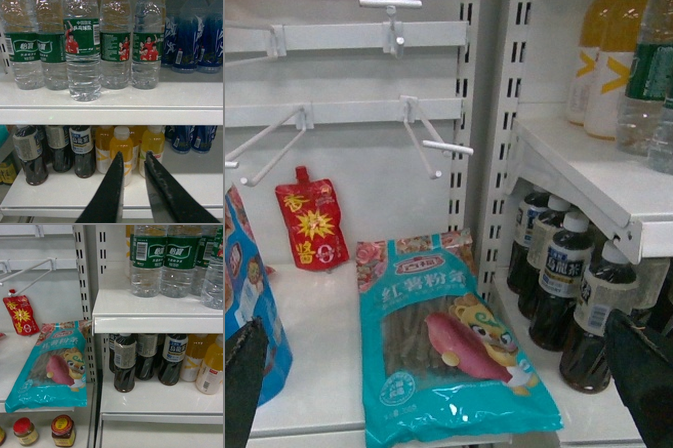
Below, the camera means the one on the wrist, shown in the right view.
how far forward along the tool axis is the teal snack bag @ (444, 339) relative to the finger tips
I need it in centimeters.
About 29.2 cm
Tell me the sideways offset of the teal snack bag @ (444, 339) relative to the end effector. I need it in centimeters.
Right: 5.1 cm
